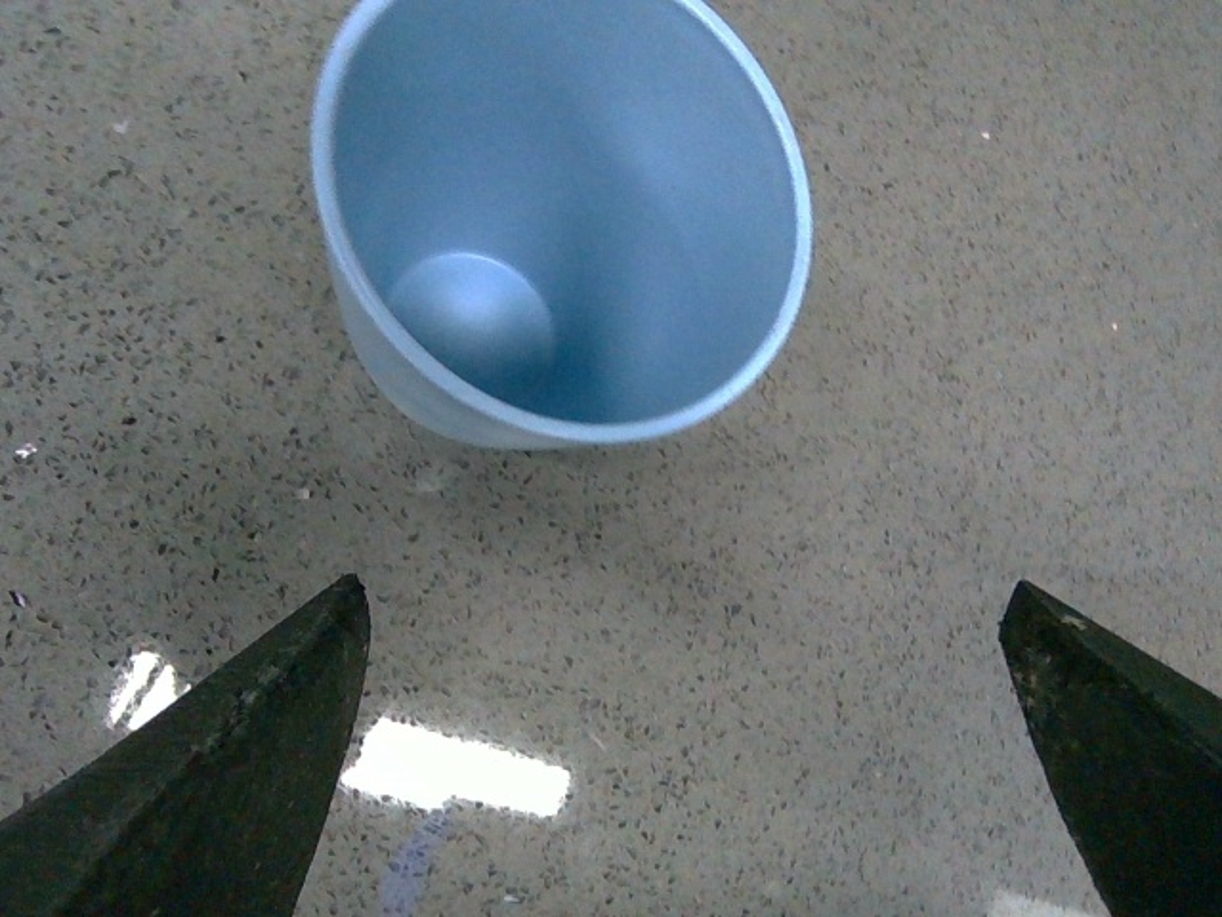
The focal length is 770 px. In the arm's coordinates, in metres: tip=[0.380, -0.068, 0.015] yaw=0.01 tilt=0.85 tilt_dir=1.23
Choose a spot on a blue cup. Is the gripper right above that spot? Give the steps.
Blue cup: pixel (562, 190)
Where the gripper would land: (484, 638)
Error right in the picture ≈ -0.002 m
Error up in the picture ≈ 0.099 m
Picture right, in the arm's axes = (cos(yaw), sin(yaw)) = (cos(0.01), sin(0.01)) = (1.000, 0.010)
Picture up, in the arm's axes = (-sin(yaw), cos(yaw)) = (-0.010, 1.000)
Move = error right × picture right + error up × picture up = -0.002 × (1.000, 0.010) + 0.099 × (-0.010, 1.000) = (-0.003, 0.099) m
New position = tip + move = (0.380, -0.068) + (-0.003, 0.099) = (0.377, 0.031) m
Distance to move = √((-0.003)² + 0.099²) = 0.099 m
Lined up (within 0.02 m)? 0.099 ≥ 0.02, so no
